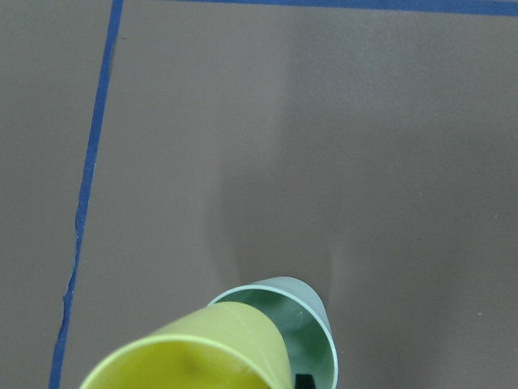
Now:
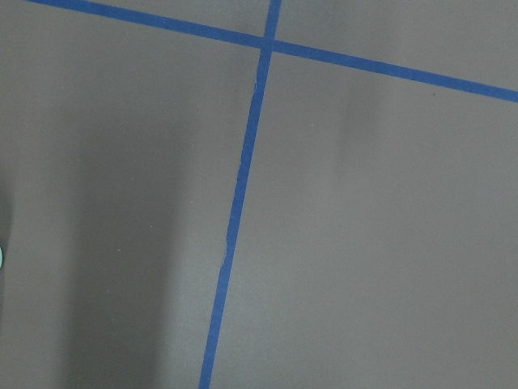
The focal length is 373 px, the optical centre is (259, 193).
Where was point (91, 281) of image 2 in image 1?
[440, 355]
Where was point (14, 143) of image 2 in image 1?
[339, 176]
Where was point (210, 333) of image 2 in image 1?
out of view
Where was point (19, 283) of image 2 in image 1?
[344, 352]
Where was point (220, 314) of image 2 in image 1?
out of view
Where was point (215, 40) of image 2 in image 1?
out of view
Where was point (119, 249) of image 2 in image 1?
[479, 312]
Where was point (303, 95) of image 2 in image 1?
out of view
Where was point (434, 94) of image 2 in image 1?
out of view
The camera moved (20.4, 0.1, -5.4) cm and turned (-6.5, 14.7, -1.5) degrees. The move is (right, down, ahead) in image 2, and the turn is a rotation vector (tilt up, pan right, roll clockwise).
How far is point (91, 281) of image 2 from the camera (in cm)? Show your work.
Same point in image 1: (440, 355)
Lens distortion: small
Corrected for the turn = (440, 355) rotated by (6.5, -14.7, 1.5) degrees = (325, 299)
Shift in x = 325 - 91 = 234 px
Pixels from centre = 325 - 259 = 66 px
Depth = (focal length * move right - pixels from centre * move ahead) / shift = (373 * 20.4 - 66 * (-5.4)) / 234 = (7609.2 - (-356.4)) / 234 = 7965.6 / 234 = 34.0 cm
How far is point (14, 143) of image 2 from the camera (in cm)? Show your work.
Same point in image 1: (339, 176)
Lens distortion: small
Corrected for the turn = (339, 176) rotated by (6.5, -14.7, 1.5) degrees = (243, 135)
Shift in x = 243 - 14 = 229 px
Pixels from centre = 243 - 259 = -16 px
Depth = (focal length * move right - pixels from centre * move ahead) / shift = (373 * 20.4 - (-16) * (-5.4)) / 229 = (7609.2 - 86.4) / 229 = 7522.8 / 229 = 32.9 cm
